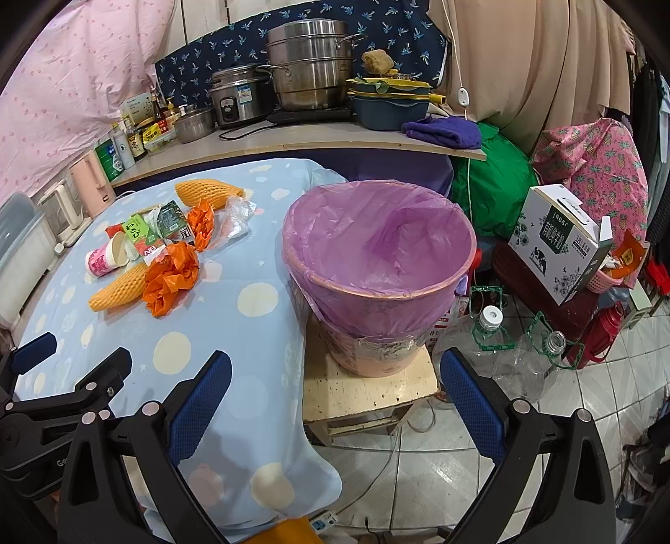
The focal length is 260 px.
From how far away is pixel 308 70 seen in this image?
57.6cm

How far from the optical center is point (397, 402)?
0.408 m

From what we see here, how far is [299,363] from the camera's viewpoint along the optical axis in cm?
28.8

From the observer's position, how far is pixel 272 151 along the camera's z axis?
58.0 cm

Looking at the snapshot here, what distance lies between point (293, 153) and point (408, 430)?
940 mm

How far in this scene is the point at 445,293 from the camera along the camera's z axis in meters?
0.255

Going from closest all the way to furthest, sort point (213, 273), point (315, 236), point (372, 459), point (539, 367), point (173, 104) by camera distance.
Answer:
point (213, 273) → point (315, 236) → point (539, 367) → point (372, 459) → point (173, 104)

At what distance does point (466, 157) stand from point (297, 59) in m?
0.553

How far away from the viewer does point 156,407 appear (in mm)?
63

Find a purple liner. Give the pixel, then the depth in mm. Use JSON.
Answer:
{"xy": [377, 251], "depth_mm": 463}

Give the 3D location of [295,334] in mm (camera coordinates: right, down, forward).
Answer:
(-47, 60, 289)

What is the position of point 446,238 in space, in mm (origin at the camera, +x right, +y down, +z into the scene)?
(166, -65, 365)

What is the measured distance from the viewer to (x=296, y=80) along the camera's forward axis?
23.66 inches

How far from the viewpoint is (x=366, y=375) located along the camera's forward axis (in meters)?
0.435

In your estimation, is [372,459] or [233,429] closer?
[233,429]

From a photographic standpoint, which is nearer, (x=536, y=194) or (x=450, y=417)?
(x=536, y=194)

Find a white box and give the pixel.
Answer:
[561, 239]

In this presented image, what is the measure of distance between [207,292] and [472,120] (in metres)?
1.008

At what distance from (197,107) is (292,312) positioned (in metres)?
1.425
